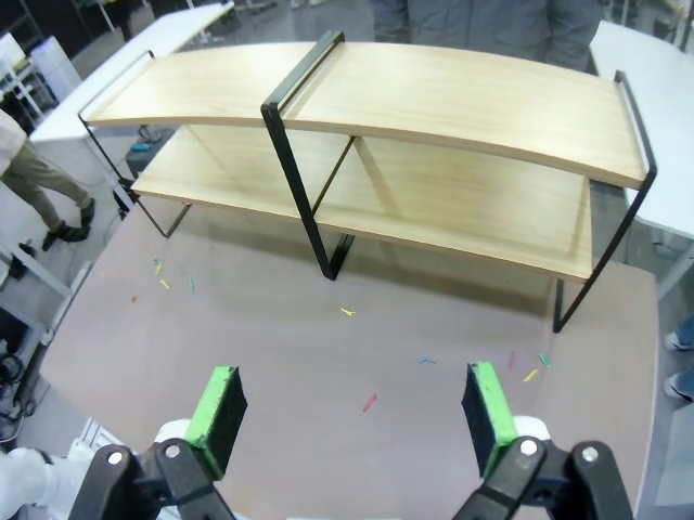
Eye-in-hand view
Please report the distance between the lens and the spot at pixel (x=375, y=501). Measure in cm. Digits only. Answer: 48.4
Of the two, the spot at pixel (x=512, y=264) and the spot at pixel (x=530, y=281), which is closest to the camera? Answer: spot at pixel (x=512, y=264)
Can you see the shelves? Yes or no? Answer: Yes.
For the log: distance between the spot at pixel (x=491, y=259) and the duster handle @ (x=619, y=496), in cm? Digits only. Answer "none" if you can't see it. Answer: none
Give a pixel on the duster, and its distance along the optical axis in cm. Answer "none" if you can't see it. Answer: none
